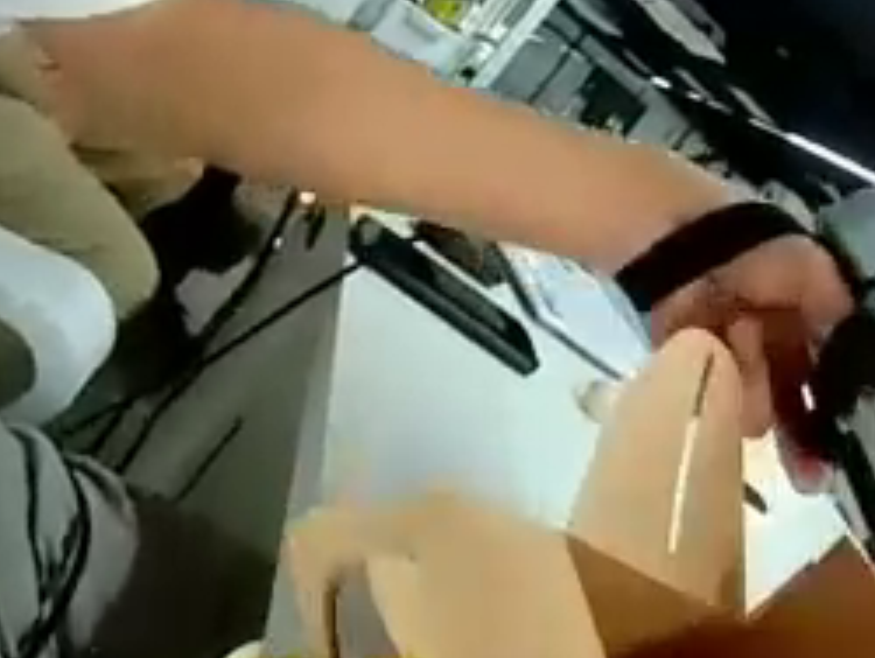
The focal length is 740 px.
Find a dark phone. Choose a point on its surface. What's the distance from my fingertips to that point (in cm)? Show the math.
Where the fingertips would meet: pixel (393, 617), depth ~ 12.8 cm
Dark phone: pixel (379, 250), depth ~ 53.1 cm
Ahead = object depth - fingertip depth = 53.1 - 12.8 = 40.3 cm
Right of the fingertips ~ 2.3 cm
Down from the fingertips ~ -10.4 cm
Distance = sqrt(ahead**2 + right**2 + down**2) = sqrt(40.3**2 + 2.3**2 + (-10.4)**2) = 41.7 cm
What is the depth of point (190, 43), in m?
0.290
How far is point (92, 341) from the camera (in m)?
0.403
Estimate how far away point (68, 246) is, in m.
0.688
